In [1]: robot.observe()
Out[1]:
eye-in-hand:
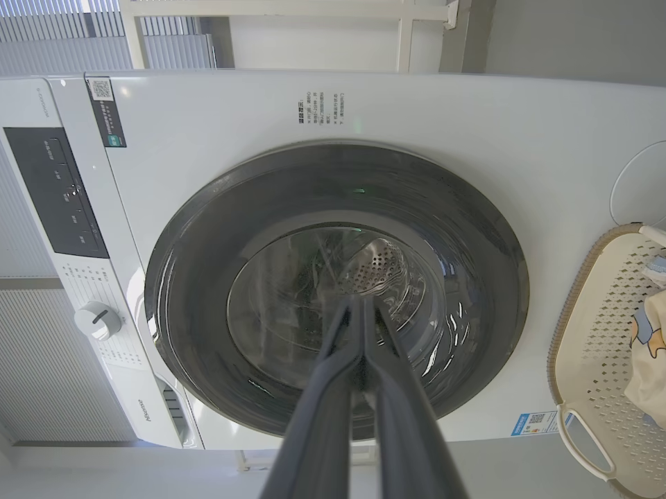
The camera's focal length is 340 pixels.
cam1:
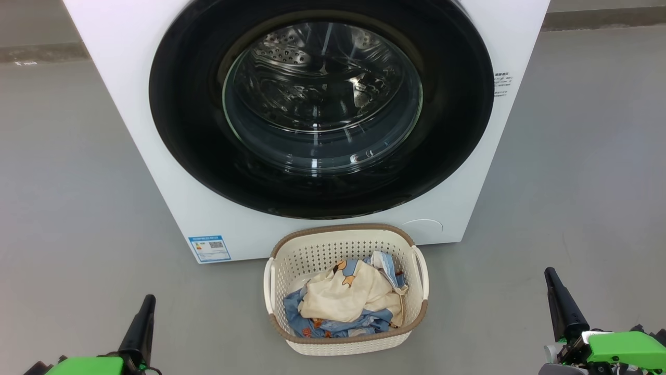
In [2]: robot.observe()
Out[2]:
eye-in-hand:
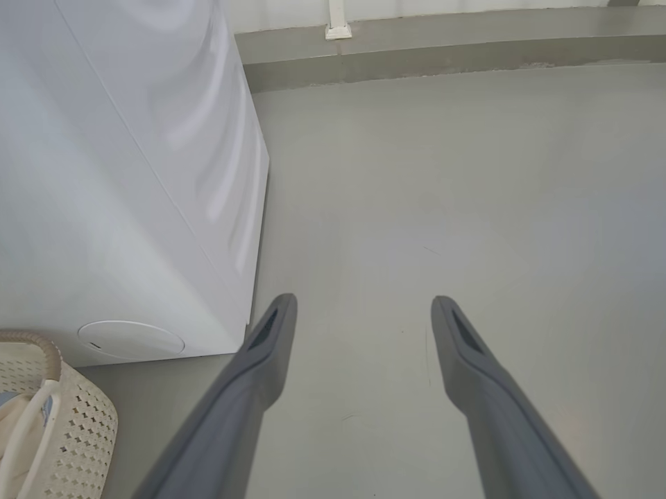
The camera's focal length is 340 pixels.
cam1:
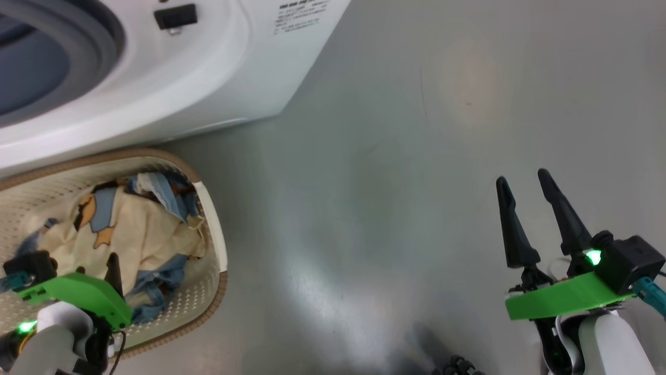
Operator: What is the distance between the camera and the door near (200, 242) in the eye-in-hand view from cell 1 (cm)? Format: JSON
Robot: {"result_cm": 35.9}
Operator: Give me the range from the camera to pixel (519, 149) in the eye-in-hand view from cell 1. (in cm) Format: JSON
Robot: {"result_cm": 34.1}
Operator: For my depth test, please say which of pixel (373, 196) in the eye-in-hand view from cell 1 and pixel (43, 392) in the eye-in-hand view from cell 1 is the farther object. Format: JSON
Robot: {"result": "pixel (43, 392) in the eye-in-hand view from cell 1"}
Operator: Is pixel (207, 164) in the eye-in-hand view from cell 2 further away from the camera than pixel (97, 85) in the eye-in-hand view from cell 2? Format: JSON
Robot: {"result": true}
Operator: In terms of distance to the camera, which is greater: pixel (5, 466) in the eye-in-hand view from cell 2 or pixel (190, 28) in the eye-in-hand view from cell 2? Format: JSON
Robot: {"result": "pixel (190, 28) in the eye-in-hand view from cell 2"}
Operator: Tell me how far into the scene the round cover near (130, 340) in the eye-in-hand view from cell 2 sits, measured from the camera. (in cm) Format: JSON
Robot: {"result_cm": 38.1}
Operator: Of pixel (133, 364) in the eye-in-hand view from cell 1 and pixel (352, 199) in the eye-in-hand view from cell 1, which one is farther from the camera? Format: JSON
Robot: {"result": "pixel (133, 364) in the eye-in-hand view from cell 1"}
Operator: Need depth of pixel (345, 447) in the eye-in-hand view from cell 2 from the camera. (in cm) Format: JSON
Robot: {"result_cm": 36.1}
